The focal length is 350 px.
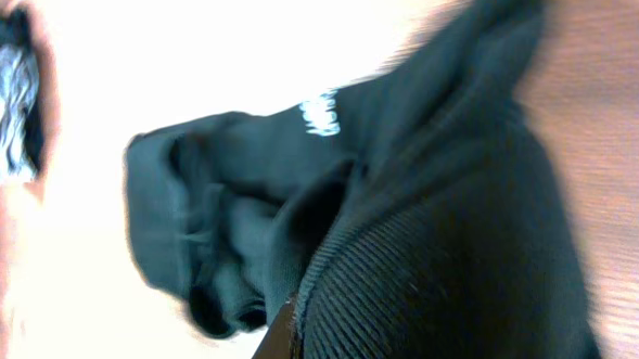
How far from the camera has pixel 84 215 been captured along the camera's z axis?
0.483 m

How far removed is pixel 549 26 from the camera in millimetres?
159

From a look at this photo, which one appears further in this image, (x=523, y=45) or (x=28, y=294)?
(x=28, y=294)

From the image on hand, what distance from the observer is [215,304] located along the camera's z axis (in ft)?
0.943

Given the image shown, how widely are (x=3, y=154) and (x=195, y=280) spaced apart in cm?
47.2

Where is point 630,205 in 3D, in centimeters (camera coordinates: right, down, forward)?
(13.2, 1.1, 14.7)

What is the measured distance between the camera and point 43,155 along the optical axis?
56.2cm

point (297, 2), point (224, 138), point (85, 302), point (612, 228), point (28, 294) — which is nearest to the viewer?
point (612, 228)

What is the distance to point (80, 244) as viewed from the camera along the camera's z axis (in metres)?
0.498

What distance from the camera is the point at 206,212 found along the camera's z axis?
0.263 metres

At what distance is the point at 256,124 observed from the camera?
0.261 metres

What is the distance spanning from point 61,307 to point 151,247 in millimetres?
399

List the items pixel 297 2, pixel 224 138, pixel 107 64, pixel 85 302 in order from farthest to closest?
pixel 85 302
pixel 107 64
pixel 224 138
pixel 297 2

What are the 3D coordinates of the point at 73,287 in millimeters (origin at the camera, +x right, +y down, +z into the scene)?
(-372, 164, 527)

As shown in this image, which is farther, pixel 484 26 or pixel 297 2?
pixel 297 2

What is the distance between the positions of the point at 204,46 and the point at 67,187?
1.193 ft

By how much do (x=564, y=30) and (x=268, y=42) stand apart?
0.184 metres

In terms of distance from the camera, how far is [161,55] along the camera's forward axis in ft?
1.126

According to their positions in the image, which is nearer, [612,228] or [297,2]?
[612,228]

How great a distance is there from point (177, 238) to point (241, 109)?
0.114 meters

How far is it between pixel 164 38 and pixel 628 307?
391 mm

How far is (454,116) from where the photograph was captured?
165 millimetres

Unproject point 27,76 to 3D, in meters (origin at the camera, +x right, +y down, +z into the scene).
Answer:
(-0.446, -0.157, 0.533)
